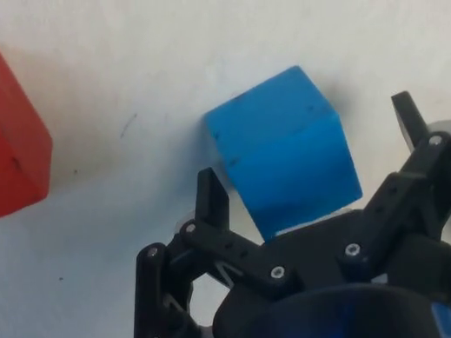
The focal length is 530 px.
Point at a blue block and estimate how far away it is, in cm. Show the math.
Position in the image: (279, 137)
Edges: (232, 182), (340, 124)
Apparent size = sqrt((340 - 232)^2 + (182 - 124)^2) = 123 px
Real size ≈ 4.9 cm
Depth = focal length * real size / apparent size = 530 * 4.9 / 123 = 21.1 cm
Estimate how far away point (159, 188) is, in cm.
27.3
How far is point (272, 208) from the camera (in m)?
0.229
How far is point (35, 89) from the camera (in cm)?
23.0
